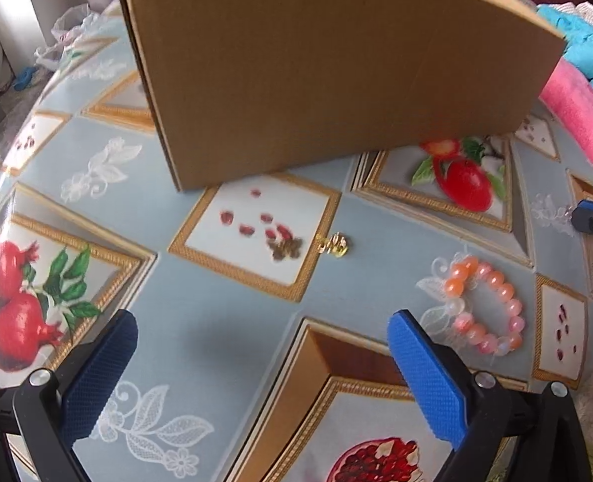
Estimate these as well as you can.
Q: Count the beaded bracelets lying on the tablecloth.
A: One bracelet
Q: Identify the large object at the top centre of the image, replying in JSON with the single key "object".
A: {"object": "brown cardboard box"}
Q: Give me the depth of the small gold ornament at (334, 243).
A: 14.9cm
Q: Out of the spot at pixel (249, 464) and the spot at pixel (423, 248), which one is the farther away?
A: the spot at pixel (423, 248)
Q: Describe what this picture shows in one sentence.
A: A gripper with blue-padded fingers is held over a grey-blue tablecloth printed with pomegranates and frames, on which lie a beaded bracelet, small gold-coloured pieces and a brown cardboard box.
